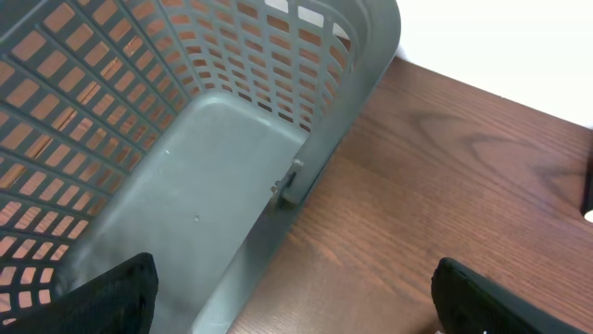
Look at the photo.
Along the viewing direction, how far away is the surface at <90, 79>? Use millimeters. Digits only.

313

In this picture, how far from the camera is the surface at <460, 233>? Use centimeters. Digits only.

41.4

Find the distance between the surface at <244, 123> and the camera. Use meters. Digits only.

0.461

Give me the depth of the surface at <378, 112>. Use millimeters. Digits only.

485

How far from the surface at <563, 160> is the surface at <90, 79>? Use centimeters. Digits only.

63.0

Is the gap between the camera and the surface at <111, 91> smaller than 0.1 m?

no

